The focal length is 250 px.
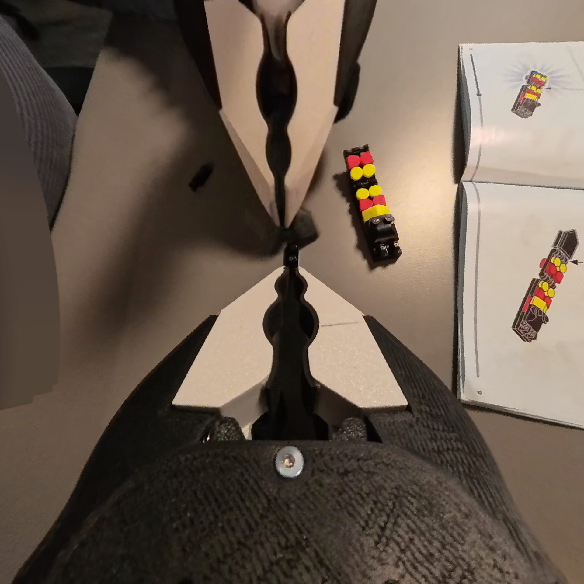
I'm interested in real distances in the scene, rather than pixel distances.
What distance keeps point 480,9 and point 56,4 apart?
2.72 metres

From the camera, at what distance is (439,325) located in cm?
13.7

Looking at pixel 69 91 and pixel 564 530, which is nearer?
pixel 564 530

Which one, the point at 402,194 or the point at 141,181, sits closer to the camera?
the point at 402,194

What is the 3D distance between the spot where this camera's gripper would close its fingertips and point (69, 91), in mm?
539

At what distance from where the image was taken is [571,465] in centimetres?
11.3

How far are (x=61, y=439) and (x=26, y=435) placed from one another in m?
0.02

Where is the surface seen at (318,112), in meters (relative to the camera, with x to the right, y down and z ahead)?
(0.013, -0.088, 0.120)

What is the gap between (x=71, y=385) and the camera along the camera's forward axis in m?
0.15

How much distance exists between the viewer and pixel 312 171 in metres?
0.14

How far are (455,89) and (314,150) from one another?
146 mm

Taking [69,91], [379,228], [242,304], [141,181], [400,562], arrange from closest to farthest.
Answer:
[400,562] < [242,304] < [379,228] < [141,181] < [69,91]

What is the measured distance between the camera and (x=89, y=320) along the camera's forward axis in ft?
0.54

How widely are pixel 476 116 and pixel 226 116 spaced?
0.522 feet

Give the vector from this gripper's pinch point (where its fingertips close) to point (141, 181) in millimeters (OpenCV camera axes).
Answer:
(-118, -73, 39)

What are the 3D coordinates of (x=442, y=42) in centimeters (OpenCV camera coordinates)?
(12.2, -20.3, 19.9)

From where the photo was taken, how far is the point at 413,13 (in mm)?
212

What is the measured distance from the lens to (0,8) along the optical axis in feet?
4.94

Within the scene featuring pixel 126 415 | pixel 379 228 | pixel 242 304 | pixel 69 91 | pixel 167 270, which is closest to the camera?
pixel 126 415

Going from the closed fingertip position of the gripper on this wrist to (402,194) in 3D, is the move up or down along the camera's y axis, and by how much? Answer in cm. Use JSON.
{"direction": "up", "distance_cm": 5.2}

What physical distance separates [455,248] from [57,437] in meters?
0.26

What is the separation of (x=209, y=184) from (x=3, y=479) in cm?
21.9

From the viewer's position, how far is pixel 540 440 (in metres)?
0.12

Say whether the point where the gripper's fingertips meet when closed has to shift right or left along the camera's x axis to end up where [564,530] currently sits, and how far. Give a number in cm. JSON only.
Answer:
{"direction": "right", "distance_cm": 11.9}

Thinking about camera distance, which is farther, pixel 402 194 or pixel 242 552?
pixel 402 194

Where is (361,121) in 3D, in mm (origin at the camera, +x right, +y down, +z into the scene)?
(52, -129, 185)

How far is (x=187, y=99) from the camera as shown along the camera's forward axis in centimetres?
21.3
